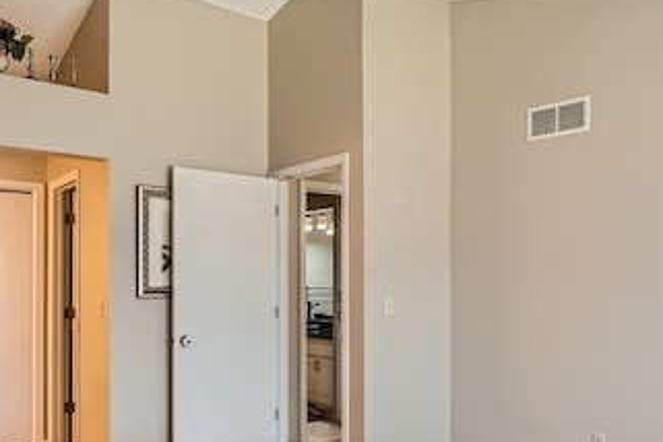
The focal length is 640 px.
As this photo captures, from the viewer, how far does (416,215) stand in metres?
3.99

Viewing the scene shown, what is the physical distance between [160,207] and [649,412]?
303 centimetres

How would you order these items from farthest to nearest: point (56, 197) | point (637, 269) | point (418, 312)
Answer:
point (56, 197) → point (418, 312) → point (637, 269)

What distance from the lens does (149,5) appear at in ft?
13.7

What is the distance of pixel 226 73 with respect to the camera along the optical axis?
4.50m

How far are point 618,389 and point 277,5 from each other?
3.27 metres

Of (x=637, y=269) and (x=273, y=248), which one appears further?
(x=273, y=248)

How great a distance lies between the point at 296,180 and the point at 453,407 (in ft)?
6.34

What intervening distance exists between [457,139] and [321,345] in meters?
2.35

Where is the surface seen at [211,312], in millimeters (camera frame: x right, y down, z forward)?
(-756, 595, 4085)

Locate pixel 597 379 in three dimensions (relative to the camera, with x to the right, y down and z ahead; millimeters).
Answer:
(1424, 846, 3299)

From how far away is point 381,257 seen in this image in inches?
149

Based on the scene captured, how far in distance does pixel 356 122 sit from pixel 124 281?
170cm

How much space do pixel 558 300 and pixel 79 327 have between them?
308 cm

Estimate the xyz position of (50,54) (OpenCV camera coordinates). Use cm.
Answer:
(-184, -108, 445)

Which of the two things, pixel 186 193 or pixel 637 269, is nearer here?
pixel 637 269

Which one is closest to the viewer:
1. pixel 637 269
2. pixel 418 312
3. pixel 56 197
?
pixel 637 269

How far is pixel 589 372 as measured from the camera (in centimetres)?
334

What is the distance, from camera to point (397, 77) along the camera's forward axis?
3.97 metres

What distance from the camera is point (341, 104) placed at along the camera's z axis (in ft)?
12.9

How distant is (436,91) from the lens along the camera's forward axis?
4164 millimetres

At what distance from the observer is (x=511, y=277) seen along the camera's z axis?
375 cm
